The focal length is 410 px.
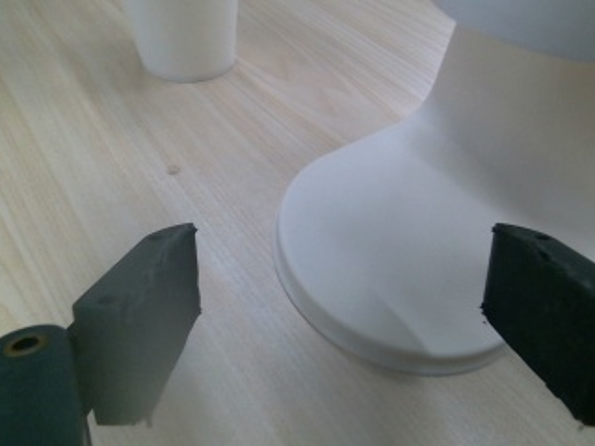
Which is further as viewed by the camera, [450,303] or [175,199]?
[175,199]

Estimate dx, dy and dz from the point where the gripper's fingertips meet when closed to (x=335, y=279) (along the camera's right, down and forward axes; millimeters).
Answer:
(1, 13, 25)

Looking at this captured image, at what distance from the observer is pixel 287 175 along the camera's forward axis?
184 millimetres

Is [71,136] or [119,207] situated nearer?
[119,207]

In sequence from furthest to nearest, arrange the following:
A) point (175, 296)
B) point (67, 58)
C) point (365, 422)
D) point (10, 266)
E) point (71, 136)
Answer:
1. point (67, 58)
2. point (71, 136)
3. point (10, 266)
4. point (365, 422)
5. point (175, 296)

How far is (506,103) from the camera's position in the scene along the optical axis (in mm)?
161

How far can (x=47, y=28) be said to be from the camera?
0.255m

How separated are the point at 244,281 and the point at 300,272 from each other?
0.072 ft

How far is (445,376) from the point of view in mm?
127

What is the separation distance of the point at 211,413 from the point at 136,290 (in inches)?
2.51

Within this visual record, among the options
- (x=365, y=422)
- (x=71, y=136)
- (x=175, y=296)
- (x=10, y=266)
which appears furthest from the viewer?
(x=71, y=136)

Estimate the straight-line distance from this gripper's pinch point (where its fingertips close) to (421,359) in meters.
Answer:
0.046

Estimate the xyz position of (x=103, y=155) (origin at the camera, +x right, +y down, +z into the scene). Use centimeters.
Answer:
(-8.7, -3.1, 18.4)

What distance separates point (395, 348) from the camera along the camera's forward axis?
0.407 ft

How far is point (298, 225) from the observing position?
0.151 m

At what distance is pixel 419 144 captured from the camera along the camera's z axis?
0.184m

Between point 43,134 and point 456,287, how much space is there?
191 millimetres

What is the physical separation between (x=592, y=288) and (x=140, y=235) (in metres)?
0.142

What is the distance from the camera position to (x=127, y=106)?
20.9cm

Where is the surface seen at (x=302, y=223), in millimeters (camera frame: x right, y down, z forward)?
(2, 0, 152)

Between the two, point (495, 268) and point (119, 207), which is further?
point (119, 207)

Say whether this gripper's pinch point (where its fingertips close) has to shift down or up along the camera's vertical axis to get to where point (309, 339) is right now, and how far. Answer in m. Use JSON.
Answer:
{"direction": "down", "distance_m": 0.032}

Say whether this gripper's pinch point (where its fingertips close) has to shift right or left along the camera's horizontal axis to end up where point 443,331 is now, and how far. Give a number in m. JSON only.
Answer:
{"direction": "right", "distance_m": 0.035}

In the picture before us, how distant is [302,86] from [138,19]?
91mm

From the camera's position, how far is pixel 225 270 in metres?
0.149

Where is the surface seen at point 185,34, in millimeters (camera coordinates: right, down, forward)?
(-58, -97, 209)

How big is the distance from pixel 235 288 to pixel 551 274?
9.9 cm
